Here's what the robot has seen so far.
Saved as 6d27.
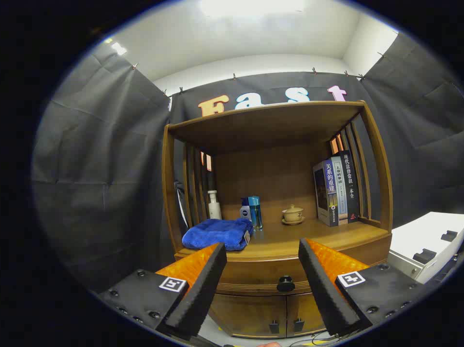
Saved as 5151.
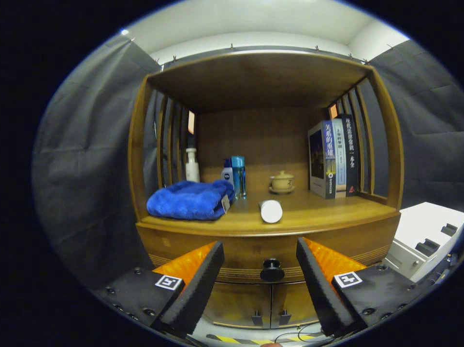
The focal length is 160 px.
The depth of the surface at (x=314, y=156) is 18.6 in.
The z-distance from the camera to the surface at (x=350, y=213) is 9.2 in.
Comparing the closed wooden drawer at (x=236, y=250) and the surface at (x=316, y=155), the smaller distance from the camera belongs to the closed wooden drawer at (x=236, y=250).
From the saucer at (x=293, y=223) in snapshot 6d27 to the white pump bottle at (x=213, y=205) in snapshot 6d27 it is 12.8 in.
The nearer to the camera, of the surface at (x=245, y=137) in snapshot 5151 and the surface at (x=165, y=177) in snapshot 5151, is the surface at (x=165, y=177) in snapshot 5151.
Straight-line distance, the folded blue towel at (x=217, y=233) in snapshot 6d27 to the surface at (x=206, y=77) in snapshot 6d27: 71.6 in.
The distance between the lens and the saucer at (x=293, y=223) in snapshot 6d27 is 21.9 in.
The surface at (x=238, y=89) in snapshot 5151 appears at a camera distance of 17.0 in.
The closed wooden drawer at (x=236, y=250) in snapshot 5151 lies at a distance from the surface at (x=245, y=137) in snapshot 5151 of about 20.0 in.
